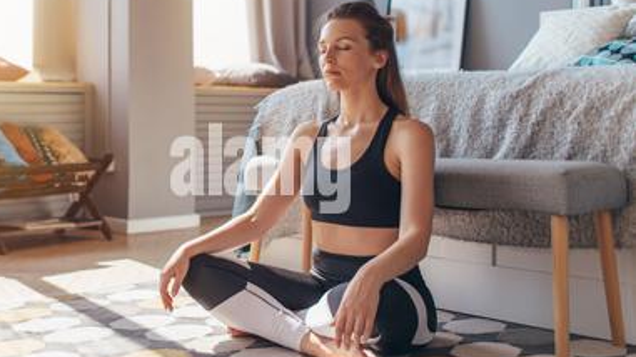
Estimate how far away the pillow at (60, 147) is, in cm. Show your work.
Edges: (41, 127), (78, 163)
Actual size ≈ 24.3 cm
Size in pixels = √((78 − 41)² + (163 − 127)²) = 52 px
Focal length ≈ 890 px
Distance from the camera = focal length × actual size ÷ size in pixels = 890 × 24.3 ÷ 52 = 415.9 cm
